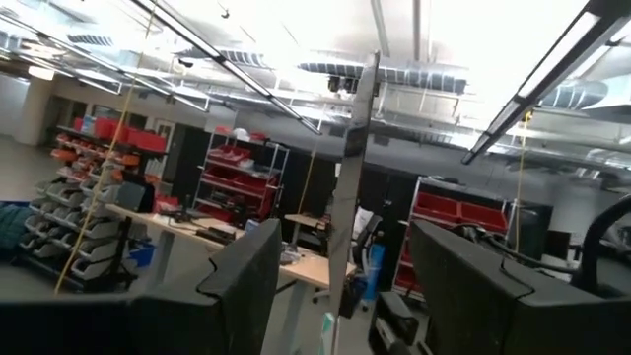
| the spot at pixel <104, 38> camera depth (metres) | 4.43 |
| the spot at pixel <3, 230> camera depth (metres) | 2.68 |
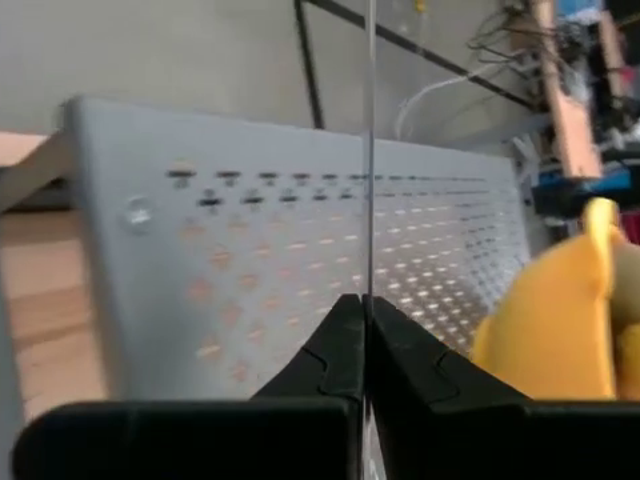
| the spot at pixel <176, 184> camera depth (metres) | 0.11 |
| the spot at pixel <379, 159> camera depth (metres) | 0.19 |
